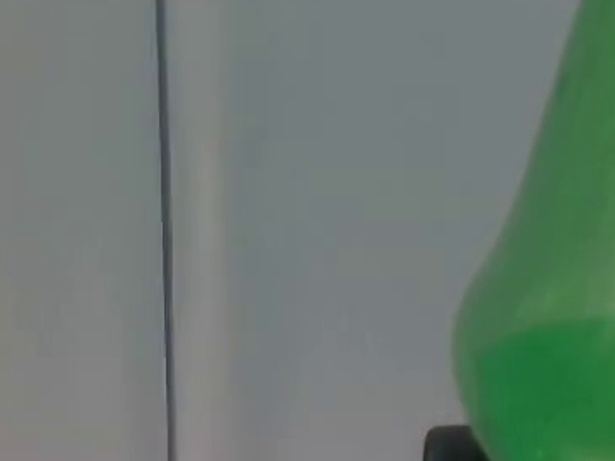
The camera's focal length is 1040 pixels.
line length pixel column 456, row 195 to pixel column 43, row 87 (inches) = 6.1
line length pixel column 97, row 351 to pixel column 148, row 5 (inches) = 4.3
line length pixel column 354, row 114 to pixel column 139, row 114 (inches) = 3.0
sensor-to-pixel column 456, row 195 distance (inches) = 14.9
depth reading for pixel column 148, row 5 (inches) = 12.5
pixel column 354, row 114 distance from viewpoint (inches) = 13.9
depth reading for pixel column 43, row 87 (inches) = 12.1
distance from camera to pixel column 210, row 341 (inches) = 13.7
